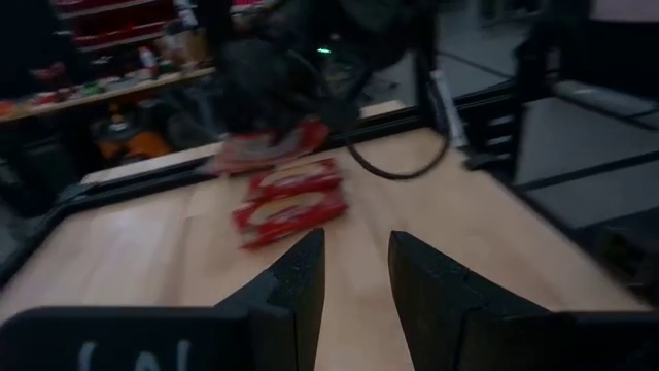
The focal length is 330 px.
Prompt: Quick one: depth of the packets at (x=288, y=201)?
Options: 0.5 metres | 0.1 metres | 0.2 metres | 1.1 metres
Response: 0.5 metres

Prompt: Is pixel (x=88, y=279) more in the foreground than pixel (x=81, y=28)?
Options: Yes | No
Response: Yes

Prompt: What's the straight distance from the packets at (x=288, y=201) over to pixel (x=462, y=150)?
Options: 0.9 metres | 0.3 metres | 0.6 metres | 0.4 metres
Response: 0.3 metres

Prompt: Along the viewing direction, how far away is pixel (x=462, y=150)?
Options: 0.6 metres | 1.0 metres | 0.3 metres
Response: 0.6 metres

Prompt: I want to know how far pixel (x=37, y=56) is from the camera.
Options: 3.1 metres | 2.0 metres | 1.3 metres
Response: 3.1 metres

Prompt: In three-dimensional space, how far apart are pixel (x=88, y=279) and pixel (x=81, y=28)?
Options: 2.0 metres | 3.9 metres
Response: 3.9 metres

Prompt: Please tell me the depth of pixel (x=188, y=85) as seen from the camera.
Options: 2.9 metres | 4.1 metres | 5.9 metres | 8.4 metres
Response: 2.9 metres

